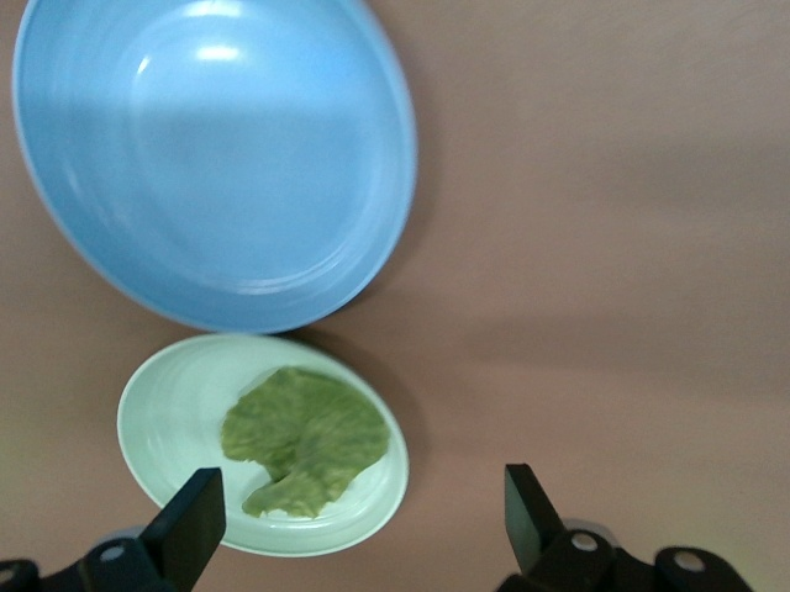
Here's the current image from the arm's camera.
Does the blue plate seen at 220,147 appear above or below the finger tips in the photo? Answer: In the photo, the blue plate seen at 220,147 is above the finger tips.
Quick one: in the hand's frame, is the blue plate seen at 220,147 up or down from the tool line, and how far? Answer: It's 5.1 inches up.
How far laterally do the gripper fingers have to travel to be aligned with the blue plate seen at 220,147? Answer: About 3.3 inches to the left.
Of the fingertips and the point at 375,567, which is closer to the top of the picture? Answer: The fingertips are nearer the top of the picture than the point at 375,567.
